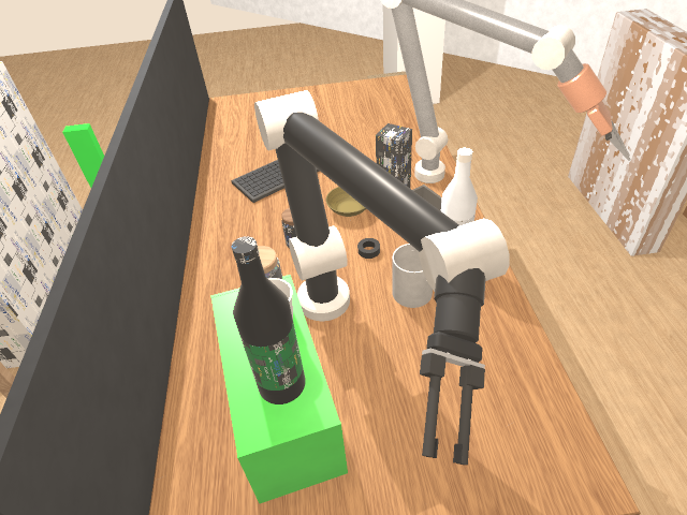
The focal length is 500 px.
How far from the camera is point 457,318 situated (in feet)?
2.19

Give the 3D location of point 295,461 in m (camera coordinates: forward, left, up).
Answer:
(0.781, 0.074, -0.318)

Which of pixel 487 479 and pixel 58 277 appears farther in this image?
pixel 487 479

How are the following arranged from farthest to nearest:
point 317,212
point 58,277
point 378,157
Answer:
point 378,157
point 317,212
point 58,277

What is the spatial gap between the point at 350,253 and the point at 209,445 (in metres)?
0.56

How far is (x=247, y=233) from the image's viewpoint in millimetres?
1347

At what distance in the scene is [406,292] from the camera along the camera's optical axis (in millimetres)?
1093

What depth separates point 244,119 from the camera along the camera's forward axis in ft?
5.92

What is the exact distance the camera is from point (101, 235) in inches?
31.86

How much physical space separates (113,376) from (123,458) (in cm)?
12.9

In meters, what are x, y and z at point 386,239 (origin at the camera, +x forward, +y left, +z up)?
(1.292, -0.112, 0.046)

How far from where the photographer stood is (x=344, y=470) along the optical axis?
33.65 inches

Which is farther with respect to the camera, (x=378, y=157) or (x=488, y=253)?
(x=378, y=157)

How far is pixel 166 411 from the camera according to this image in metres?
0.98

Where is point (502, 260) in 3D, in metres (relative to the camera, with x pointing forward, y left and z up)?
(0.708, -0.225, -0.004)

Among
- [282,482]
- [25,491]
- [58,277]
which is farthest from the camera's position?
[282,482]

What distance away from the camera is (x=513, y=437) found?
89.4 cm

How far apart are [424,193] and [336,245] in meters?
0.47

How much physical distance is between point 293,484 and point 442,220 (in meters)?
0.50

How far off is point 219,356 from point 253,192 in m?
0.56

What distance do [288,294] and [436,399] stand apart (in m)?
0.32

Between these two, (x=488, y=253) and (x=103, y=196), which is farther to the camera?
(x=103, y=196)

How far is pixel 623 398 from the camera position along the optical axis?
76.34 inches
